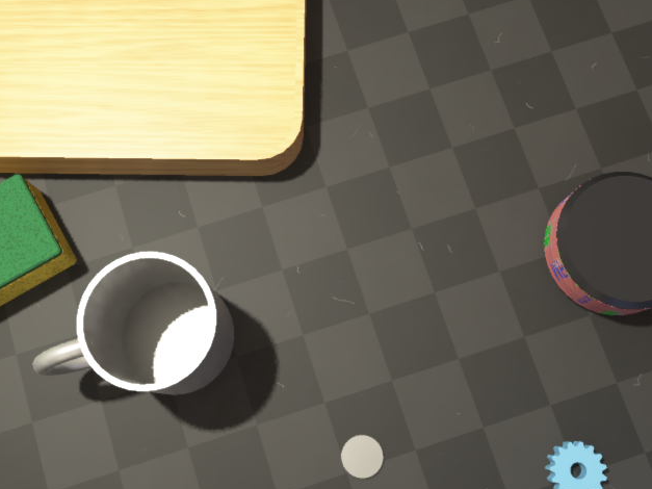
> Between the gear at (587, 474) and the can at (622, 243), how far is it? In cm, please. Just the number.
13.8
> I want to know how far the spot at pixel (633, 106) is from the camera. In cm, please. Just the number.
50.2
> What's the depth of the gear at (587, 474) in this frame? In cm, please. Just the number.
44.1
